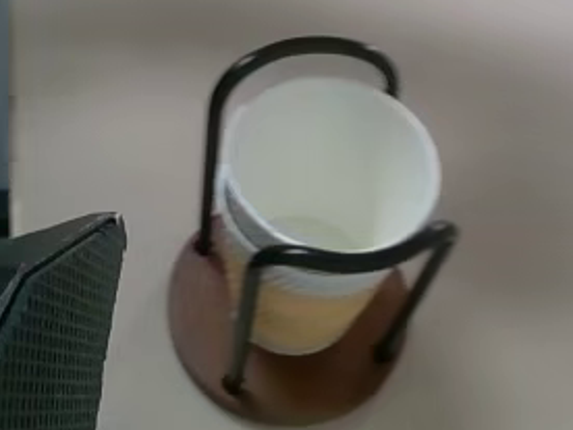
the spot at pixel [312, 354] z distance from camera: 34.2 centimetres.
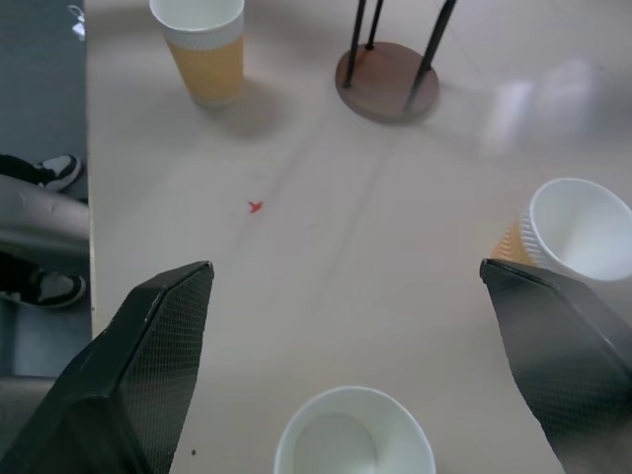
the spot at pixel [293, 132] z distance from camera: 35.5 centimetres.
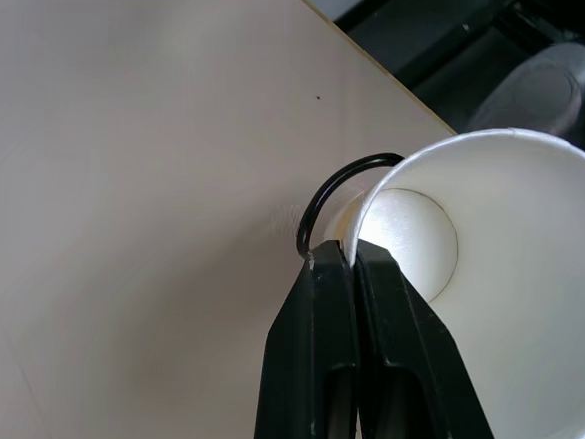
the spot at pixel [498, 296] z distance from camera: 13.1 centimetres.
